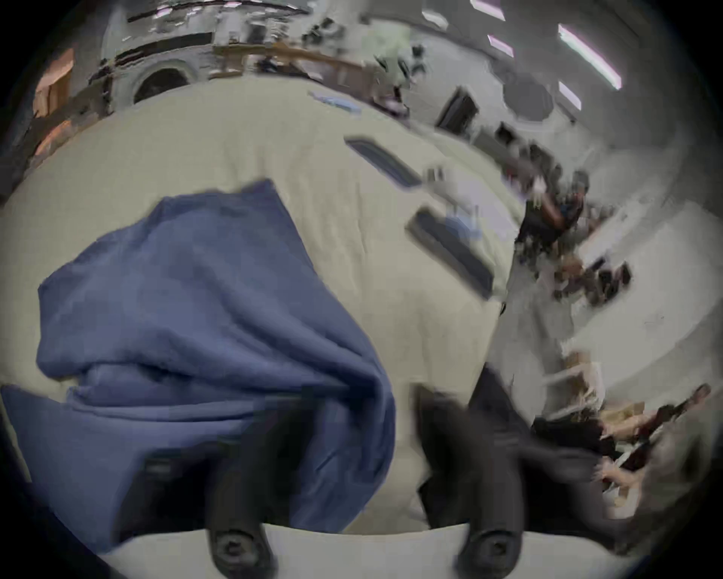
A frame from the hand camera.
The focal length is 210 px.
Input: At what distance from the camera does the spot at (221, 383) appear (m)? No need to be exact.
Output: 0.12 meters
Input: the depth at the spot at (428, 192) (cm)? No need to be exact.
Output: 35 centimeters
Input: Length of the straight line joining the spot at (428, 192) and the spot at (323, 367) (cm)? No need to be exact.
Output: 35 centimeters
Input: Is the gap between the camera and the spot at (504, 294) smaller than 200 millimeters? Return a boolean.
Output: false
